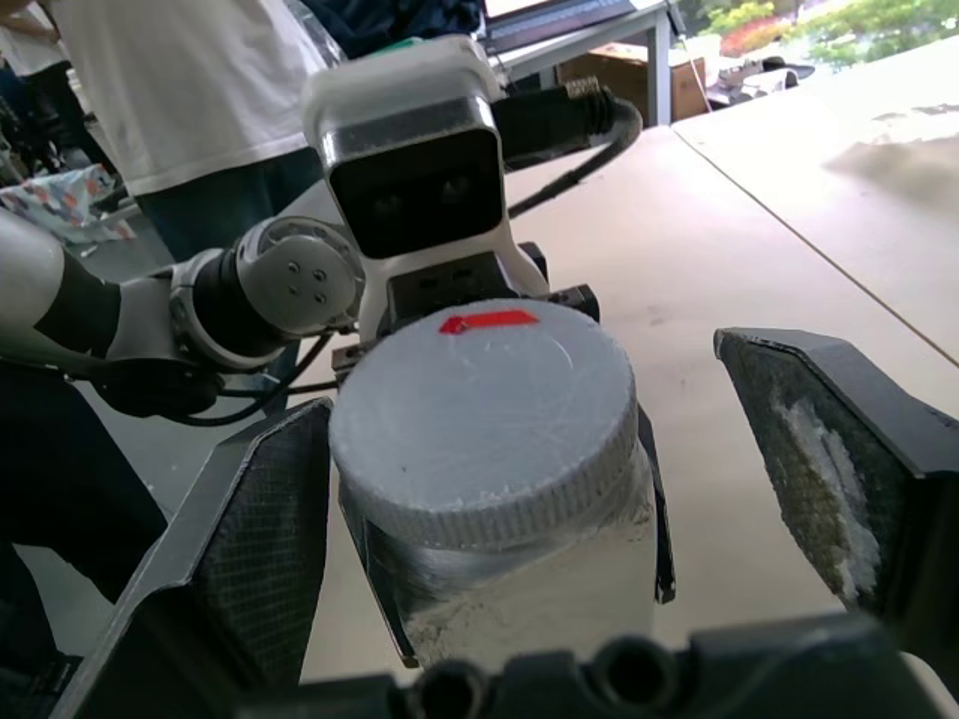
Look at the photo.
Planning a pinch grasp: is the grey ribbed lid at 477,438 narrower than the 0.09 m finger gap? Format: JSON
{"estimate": true}
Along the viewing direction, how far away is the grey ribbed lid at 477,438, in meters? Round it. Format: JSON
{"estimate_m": 0.08}
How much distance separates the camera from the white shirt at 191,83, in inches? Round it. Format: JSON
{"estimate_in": 36}
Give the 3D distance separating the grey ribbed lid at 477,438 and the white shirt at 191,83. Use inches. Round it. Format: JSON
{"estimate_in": 41}
